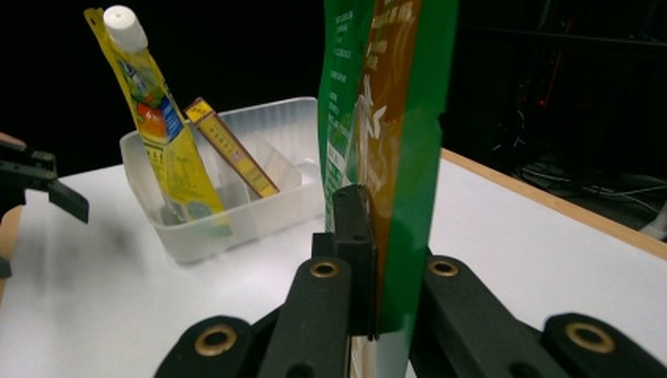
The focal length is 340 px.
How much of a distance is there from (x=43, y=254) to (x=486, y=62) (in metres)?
1.542

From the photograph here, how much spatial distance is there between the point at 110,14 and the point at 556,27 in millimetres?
1995

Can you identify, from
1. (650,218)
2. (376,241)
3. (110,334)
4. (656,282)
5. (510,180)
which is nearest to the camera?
(376,241)

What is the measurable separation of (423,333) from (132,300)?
0.290 m

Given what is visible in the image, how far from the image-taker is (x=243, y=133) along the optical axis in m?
0.423

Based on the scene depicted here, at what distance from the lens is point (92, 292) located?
11.56 inches

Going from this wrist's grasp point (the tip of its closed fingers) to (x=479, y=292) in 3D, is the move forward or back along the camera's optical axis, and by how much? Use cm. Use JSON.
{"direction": "back", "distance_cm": 4.8}

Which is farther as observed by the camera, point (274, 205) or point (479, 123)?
point (479, 123)

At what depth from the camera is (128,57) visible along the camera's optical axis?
24.6cm

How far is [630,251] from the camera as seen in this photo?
32.3 centimetres

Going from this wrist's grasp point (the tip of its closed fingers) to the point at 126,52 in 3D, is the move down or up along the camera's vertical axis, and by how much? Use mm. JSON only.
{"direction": "up", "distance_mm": 104}

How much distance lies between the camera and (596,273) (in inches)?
11.76

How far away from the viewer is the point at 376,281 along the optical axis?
0.252 feet

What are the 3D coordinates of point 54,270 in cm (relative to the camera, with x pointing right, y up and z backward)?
(-26.0, -7.5, -31.7)

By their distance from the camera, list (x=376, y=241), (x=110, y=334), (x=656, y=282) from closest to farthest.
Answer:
(x=376, y=241)
(x=110, y=334)
(x=656, y=282)

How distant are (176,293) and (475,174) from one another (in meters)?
0.405

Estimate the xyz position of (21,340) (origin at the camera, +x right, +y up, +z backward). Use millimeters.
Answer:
(-233, -113, -255)

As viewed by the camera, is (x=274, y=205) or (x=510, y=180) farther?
(x=510, y=180)

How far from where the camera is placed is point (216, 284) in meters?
0.299

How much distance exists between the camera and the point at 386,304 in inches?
2.88

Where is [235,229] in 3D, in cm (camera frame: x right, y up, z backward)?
(-9.0, -3.7, -31.8)

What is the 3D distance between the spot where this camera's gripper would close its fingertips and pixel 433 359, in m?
0.052

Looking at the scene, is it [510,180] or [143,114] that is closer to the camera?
[143,114]

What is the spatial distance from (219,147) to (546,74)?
6.201 feet

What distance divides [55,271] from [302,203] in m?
0.238

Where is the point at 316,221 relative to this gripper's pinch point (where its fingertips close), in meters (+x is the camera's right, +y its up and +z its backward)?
(-0.025, -0.026, -0.260)

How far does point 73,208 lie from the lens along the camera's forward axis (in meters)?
0.295
